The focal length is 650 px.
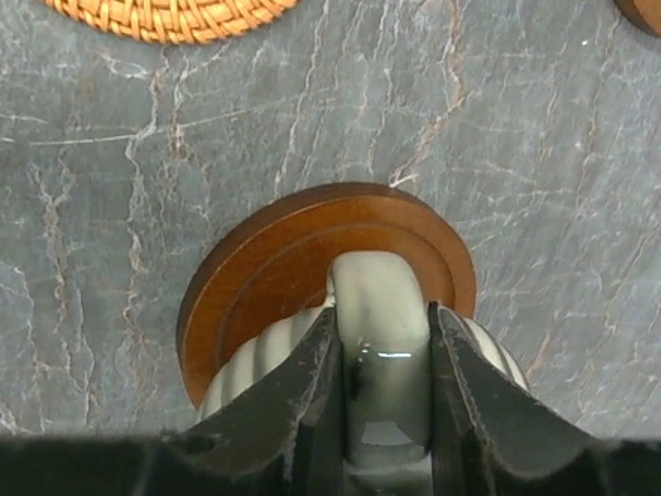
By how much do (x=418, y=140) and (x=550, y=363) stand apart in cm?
14.6

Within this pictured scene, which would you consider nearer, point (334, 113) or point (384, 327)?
point (384, 327)

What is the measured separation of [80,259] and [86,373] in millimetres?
43

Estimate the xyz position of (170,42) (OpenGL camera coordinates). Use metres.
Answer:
(-0.042, 0.054, -0.174)

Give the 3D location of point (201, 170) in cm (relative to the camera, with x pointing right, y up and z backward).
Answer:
(-3.8, 2.3, -19.5)

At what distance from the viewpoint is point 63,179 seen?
7.22 inches

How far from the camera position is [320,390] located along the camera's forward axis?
98mm

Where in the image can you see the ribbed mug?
(258, 354)

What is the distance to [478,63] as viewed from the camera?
0.208 metres

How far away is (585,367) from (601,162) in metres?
0.115

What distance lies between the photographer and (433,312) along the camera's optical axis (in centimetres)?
13.6

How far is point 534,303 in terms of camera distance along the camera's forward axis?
0.275m

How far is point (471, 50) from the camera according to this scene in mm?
204

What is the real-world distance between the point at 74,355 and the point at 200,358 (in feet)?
0.127

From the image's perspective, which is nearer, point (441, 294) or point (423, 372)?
point (423, 372)

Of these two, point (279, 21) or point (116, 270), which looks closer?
point (279, 21)

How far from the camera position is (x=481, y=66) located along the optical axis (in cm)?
20.9

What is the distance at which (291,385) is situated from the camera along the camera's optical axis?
0.302ft
